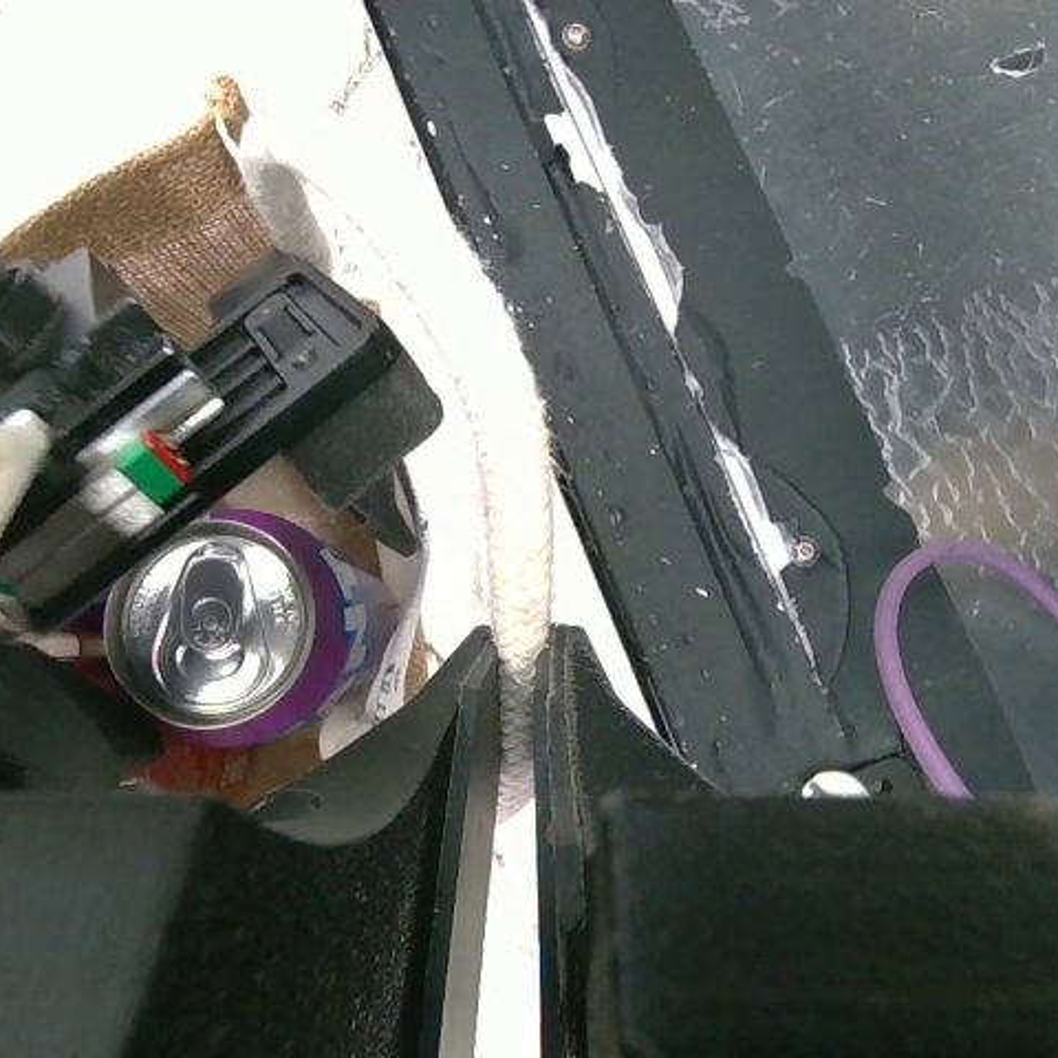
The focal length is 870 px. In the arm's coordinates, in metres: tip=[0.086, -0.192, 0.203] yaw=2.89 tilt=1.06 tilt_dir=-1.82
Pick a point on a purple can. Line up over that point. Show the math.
Purple can: pixel (241, 629)
Where the gripper would land: (540, 677)
Gap right in the image ≈ -0.075 m
Gap up in the image ≈ 0.010 m
Image right, in the arm's axes = (cos(yaw), sin(yaw)) = (cos(2.89), sin(2.89)) = (-0.969, 0.249)
Image up, in the arm's axes = (-sin(yaw), cos(yaw)) = (-0.249, -0.969)
Move = gap right · image right + gap up · image up = -0.075 · (-0.969, 0.249) + 0.010 · (-0.249, -0.969) = (0.070, -0.028) m
Target = tip + move = (0.086, -0.192) + (0.070, -0.028) = (0.156, -0.220) m
Distance to move = √(0.070² + (-0.028)²) = 0.075 m
Lined up to begin with (within 0.02 m)? 0.075 ≥ 0.02, so no
